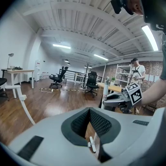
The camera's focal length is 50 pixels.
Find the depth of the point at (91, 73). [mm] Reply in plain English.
Looking through the camera, the point at (91, 73) is about 2732 mm away.
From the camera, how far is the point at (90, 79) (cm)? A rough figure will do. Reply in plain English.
The z-distance from the camera to the point at (90, 79) is 275 cm.
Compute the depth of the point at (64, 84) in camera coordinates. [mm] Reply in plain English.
The point at (64, 84) is at a depth of 3765 mm.
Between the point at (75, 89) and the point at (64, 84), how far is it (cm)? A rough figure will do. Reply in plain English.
The point at (64, 84) and the point at (75, 89) are 124 cm apart.
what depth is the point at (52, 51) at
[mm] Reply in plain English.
The z-distance from the camera to the point at (52, 51) is 4811 mm.
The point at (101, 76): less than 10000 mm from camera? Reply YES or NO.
YES.
